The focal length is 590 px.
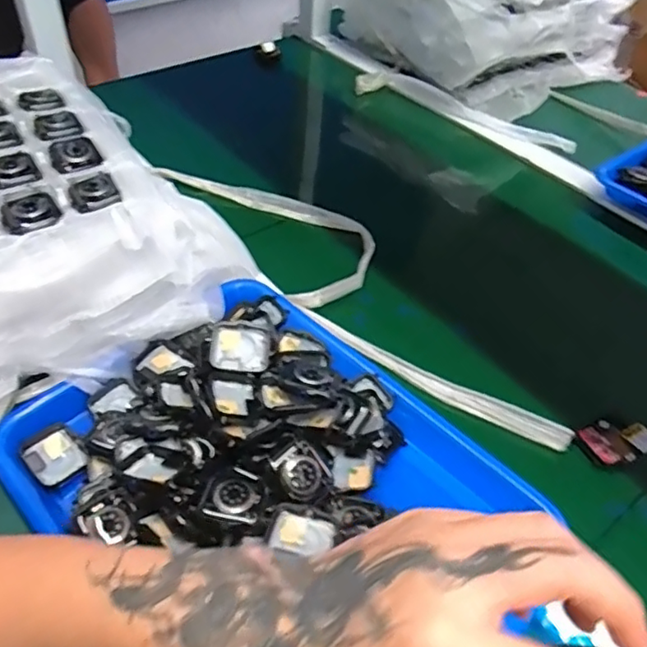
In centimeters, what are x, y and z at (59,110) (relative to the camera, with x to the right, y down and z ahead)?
(-23.4, -18.9, 50.9)

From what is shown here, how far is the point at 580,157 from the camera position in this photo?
2.758ft

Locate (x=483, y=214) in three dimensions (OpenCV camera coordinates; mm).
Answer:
(276, -188, 1020)

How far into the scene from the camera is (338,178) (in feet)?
3.648

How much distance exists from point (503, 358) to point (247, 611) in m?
0.905

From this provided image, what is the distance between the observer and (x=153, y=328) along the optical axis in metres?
0.467

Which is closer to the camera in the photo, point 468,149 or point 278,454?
point 278,454

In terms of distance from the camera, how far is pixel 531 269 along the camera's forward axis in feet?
3.291

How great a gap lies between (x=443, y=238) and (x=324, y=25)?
1.373 feet

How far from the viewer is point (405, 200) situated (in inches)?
42.96

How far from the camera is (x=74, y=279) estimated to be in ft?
1.354

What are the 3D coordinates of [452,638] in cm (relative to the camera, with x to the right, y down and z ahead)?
(4.1, 9.9, 19.7)

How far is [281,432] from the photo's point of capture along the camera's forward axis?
418mm

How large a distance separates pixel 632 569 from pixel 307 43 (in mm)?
861

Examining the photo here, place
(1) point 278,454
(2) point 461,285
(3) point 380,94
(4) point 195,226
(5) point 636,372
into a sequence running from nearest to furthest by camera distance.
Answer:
1. (1) point 278,454
2. (4) point 195,226
3. (3) point 380,94
4. (5) point 636,372
5. (2) point 461,285

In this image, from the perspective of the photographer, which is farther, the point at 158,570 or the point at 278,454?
the point at 278,454

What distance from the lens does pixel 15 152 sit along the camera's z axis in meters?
0.460

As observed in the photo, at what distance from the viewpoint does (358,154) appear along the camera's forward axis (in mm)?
1065

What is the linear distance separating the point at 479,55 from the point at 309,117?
0.373 metres

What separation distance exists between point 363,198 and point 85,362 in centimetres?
76.0

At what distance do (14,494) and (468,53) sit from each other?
0.710 meters

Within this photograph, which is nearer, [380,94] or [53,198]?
[53,198]

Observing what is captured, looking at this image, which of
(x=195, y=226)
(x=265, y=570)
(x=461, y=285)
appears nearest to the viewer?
(x=265, y=570)
